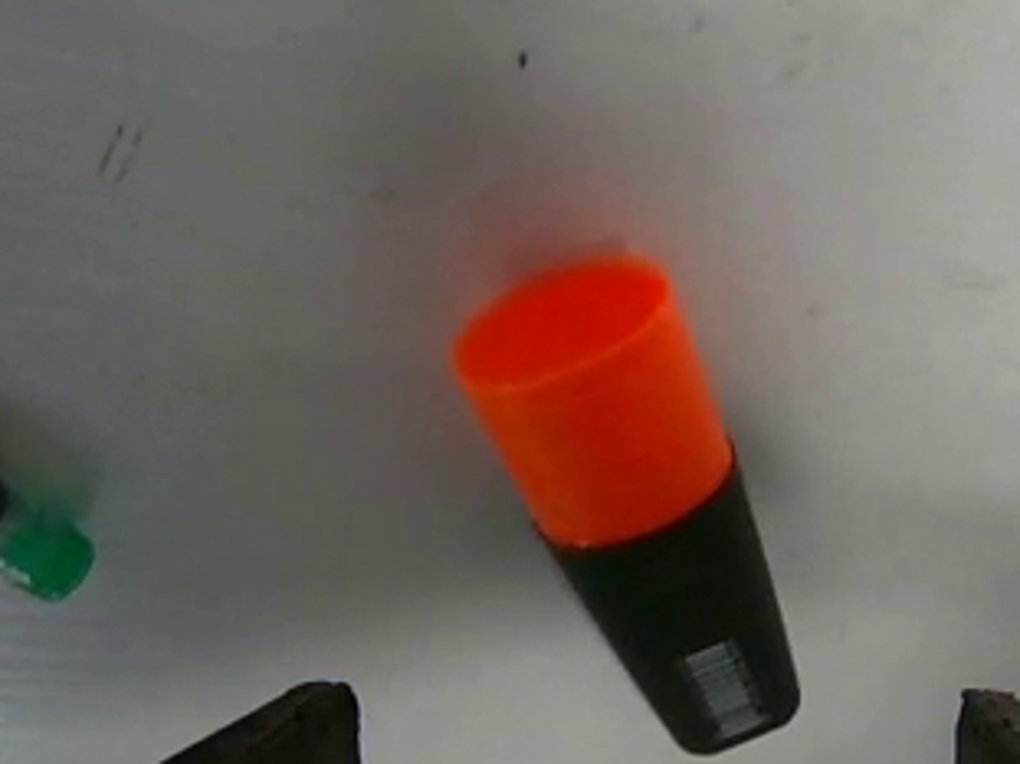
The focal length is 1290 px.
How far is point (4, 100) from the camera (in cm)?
11.4
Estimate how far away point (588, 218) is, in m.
0.144
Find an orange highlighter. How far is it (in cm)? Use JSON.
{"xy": [578, 362], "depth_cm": 14.0}
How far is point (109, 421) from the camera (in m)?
0.145
